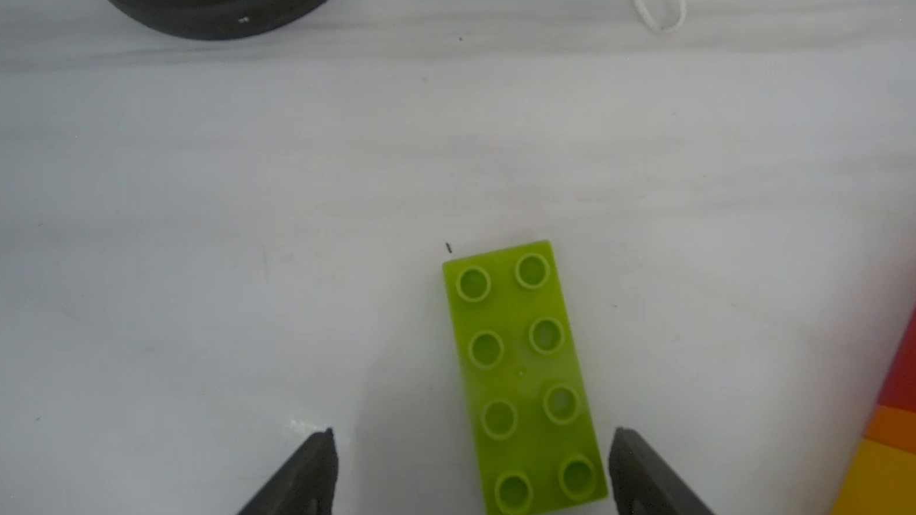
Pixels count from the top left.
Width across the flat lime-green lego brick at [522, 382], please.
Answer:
3.1 cm
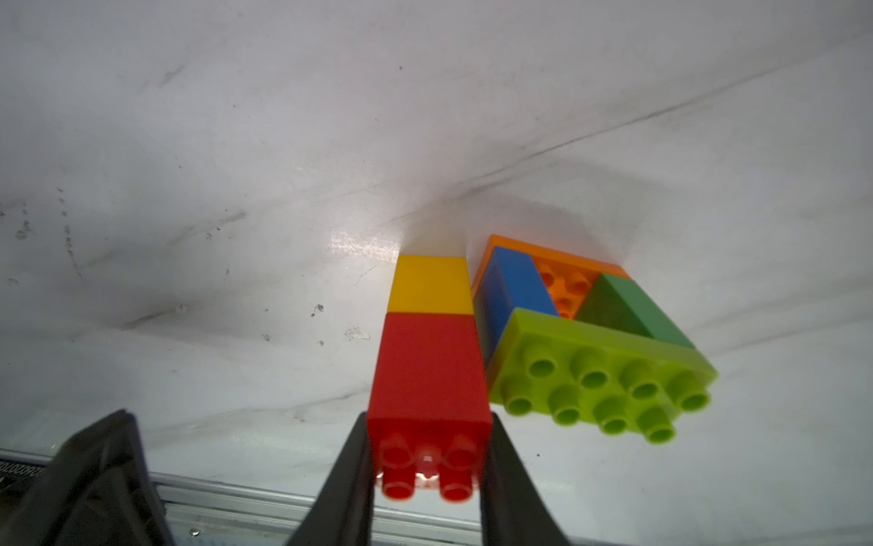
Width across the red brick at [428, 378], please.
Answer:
3.0 cm
